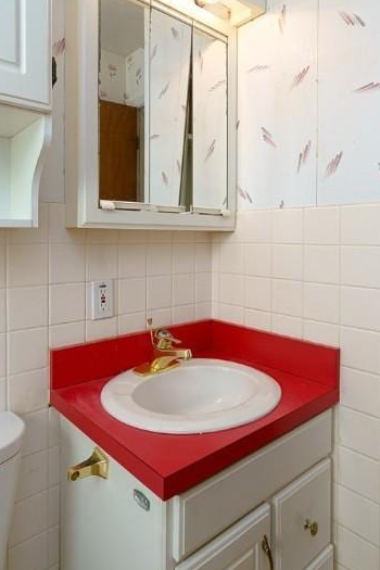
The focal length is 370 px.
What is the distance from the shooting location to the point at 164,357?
1208 mm

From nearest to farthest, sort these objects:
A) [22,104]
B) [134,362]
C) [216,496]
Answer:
[22,104], [216,496], [134,362]

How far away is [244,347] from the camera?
4.53 ft

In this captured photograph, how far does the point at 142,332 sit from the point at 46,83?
80cm

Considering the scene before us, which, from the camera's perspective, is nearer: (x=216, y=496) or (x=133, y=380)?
(x=216, y=496)

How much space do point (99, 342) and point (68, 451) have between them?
0.30 m

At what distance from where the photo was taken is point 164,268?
1299 mm

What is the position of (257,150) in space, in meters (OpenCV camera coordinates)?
(0.23, -0.47, 1.27)

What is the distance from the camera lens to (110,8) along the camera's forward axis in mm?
936

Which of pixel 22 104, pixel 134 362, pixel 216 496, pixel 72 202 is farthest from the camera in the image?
pixel 134 362

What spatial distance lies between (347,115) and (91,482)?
1.18 m

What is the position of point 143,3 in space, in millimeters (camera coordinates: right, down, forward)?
(-137, -844, 1009)

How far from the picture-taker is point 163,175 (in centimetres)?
116

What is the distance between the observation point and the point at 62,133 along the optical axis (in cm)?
99

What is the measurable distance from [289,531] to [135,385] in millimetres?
521

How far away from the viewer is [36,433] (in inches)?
41.6

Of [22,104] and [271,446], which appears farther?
[271,446]

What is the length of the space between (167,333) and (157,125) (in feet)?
2.22

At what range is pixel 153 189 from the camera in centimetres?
112

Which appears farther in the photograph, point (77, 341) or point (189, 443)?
point (77, 341)

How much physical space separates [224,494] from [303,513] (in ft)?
1.21

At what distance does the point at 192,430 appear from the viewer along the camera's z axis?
2.78ft

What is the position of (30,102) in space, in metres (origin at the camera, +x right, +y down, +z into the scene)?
(-0.33, -0.38, 0.71)
